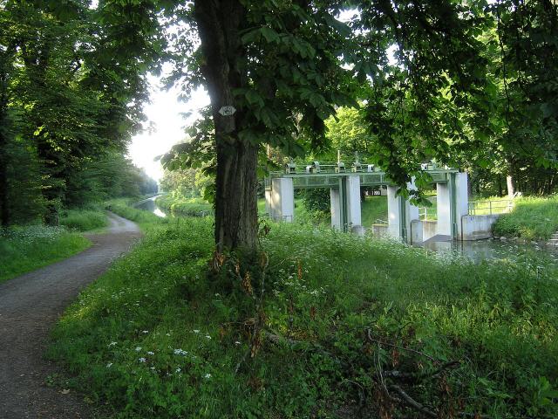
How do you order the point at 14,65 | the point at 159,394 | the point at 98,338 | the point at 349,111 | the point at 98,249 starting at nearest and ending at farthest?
1. the point at 159,394
2. the point at 98,338
3. the point at 14,65
4. the point at 98,249
5. the point at 349,111

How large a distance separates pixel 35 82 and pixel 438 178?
26341 mm

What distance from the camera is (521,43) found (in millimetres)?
4945

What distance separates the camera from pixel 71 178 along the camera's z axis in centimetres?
2273

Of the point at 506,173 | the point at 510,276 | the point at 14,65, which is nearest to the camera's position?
the point at 510,276

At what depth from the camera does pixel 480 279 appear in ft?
21.8

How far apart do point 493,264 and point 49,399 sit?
7.59m

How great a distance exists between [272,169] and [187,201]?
62451 millimetres

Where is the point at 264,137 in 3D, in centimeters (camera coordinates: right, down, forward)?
(-17, -87, 506)

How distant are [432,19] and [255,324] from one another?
555cm

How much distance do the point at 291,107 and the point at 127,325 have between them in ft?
11.9

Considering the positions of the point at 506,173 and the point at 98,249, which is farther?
the point at 506,173

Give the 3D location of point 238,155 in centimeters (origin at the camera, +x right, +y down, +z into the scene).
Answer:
(-62, -82, 639)

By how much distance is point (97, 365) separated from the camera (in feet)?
14.8

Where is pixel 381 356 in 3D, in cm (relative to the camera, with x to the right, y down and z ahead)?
(102, 146, 414)

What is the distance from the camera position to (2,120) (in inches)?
530

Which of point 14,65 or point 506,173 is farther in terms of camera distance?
point 506,173

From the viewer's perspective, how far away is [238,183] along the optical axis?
21.1 feet

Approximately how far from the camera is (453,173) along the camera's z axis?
30516 millimetres

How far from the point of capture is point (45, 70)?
46.5ft

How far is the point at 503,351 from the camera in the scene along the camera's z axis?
14.5ft

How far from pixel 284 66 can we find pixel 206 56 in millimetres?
2018

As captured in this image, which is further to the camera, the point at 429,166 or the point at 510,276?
the point at 429,166
